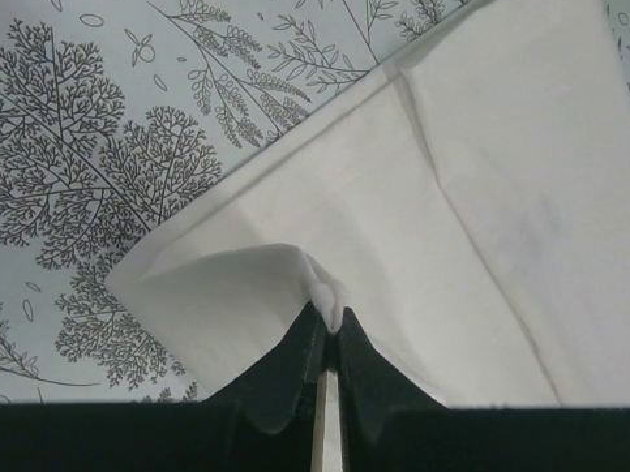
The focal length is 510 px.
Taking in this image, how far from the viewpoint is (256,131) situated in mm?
210

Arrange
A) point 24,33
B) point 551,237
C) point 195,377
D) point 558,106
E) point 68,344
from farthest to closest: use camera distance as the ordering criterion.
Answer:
point 551,237, point 558,106, point 195,377, point 68,344, point 24,33

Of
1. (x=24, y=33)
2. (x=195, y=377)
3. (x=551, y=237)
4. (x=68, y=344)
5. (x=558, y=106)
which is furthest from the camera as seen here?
(x=551, y=237)

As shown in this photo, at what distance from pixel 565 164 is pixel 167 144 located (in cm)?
20.6

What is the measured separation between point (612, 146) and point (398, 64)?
14.5cm

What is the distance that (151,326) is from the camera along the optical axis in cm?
21.3

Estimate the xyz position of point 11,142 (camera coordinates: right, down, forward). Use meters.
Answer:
(-0.105, -0.032, 0.181)

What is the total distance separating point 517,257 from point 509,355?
0.200ft

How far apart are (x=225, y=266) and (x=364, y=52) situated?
0.107 m

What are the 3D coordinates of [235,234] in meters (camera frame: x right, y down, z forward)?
(-0.033, -0.001, 0.217)

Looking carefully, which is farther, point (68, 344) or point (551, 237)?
point (551, 237)

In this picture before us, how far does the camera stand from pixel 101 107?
0.188 m

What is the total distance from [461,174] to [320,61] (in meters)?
0.089

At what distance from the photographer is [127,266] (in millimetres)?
205

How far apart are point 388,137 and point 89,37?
124mm

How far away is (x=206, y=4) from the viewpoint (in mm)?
192

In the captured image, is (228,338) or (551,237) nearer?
(228,338)

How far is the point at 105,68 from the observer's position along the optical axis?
0.186 metres

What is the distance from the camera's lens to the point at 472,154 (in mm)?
250

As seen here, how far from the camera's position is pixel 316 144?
0.723 feet

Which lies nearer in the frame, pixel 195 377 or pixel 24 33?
pixel 24 33

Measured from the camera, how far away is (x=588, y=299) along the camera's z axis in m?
0.307

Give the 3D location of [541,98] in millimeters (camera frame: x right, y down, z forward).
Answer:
(115, -70, 257)
